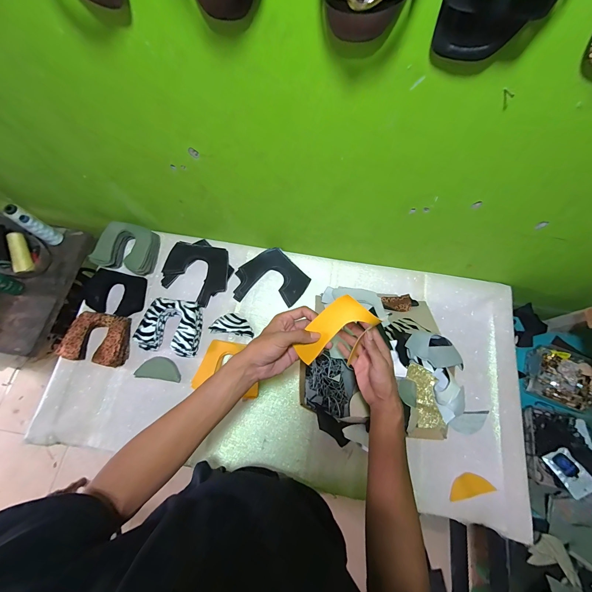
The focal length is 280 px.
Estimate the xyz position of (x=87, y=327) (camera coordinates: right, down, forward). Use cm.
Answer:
(-55.0, 8.2, 73.0)

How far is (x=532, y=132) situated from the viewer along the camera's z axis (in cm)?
38.4

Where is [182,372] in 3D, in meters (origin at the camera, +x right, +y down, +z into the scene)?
(-0.296, 0.201, 0.723)

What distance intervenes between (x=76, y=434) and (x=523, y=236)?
1.132 metres

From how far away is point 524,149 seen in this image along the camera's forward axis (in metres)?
0.412

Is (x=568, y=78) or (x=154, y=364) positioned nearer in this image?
(x=568, y=78)

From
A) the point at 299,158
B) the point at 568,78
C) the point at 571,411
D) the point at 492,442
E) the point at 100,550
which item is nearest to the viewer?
the point at 100,550

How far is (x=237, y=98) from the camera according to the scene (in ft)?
1.407

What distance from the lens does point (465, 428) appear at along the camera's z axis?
0.691 m

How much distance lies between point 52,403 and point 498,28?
1.041 m

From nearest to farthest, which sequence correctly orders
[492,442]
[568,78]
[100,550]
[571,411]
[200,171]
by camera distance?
[100,550], [568,78], [200,171], [492,442], [571,411]

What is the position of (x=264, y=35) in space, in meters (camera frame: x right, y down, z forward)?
(-0.039, -0.316, 0.336)

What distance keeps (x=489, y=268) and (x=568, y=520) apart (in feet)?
2.181

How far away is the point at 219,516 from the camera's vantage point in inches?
13.06

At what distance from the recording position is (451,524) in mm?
1209

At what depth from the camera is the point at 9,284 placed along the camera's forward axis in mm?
746

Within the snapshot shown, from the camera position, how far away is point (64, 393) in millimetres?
691

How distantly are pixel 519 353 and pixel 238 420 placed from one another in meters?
0.887

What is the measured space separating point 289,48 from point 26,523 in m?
0.581

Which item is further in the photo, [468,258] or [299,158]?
[468,258]

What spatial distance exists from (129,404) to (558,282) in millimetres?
1169

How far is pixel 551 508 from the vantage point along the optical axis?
70.6 centimetres
